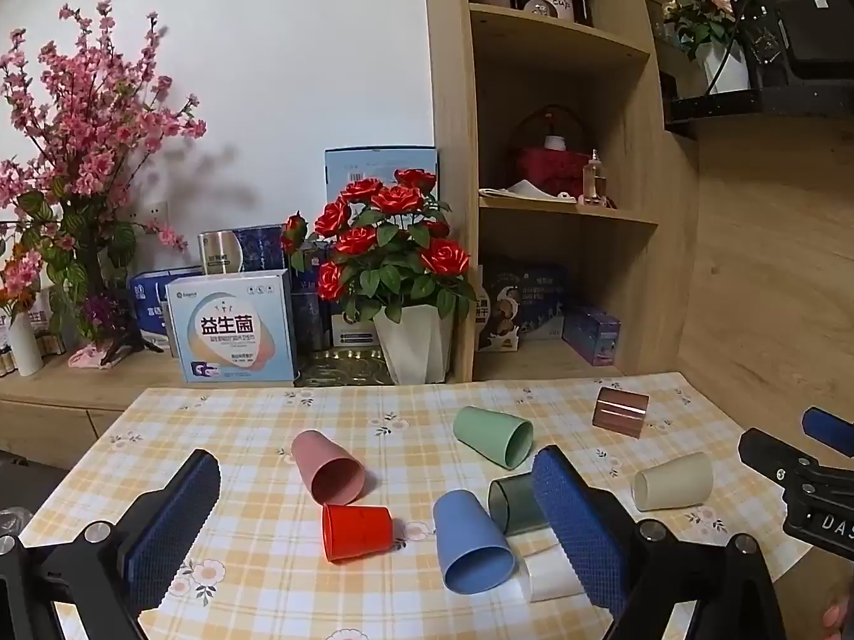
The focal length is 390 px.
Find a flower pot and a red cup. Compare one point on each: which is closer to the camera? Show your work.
Flower pot: at (416, 344), depth ≈ 73.0 cm
Red cup: at (353, 530), depth ≈ 35.3 cm
Comparison: 35.3 < 73.0
Closer: red cup
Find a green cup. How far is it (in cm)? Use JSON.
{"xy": [500, 436], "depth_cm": 48.5}
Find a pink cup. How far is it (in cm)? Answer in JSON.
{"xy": [332, 476], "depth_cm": 47.9}
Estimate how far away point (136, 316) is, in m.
0.992
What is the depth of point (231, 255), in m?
0.849
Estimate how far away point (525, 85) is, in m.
0.816
